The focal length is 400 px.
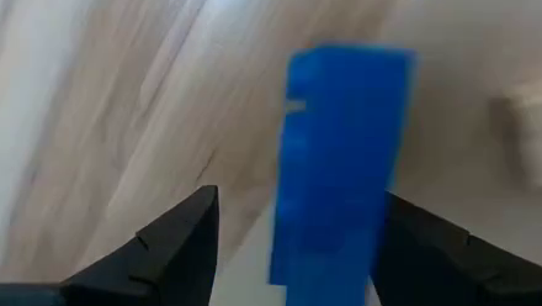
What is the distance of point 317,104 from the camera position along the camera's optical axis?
8.3 cm

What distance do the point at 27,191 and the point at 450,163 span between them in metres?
0.140

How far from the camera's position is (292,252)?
0.301 ft

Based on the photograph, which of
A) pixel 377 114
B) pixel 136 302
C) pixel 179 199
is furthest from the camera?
pixel 179 199

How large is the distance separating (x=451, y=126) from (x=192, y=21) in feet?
0.271

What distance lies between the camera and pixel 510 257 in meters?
0.069

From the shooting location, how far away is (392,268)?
0.087 m

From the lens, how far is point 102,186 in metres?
0.132

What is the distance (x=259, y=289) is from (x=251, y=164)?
1.87 inches

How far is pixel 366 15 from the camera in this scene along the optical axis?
11.2 cm

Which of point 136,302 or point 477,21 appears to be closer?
point 136,302

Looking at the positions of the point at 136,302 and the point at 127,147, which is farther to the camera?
the point at 127,147

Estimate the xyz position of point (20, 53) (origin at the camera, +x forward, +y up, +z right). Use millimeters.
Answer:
(117, 31, -78)

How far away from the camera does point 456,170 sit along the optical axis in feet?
0.415

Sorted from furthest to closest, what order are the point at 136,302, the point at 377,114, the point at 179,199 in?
the point at 179,199, the point at 377,114, the point at 136,302

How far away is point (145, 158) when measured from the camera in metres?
0.128

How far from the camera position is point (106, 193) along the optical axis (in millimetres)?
133

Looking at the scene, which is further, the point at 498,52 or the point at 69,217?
the point at 69,217

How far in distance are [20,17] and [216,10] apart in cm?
6.0

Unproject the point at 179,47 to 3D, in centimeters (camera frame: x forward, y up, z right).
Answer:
(11.6, 3.1, -2.7)

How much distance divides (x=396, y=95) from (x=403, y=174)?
5.1 centimetres

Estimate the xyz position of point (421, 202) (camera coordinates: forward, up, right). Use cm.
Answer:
(13.0, -1.6, 4.8)

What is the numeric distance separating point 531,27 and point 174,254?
111mm
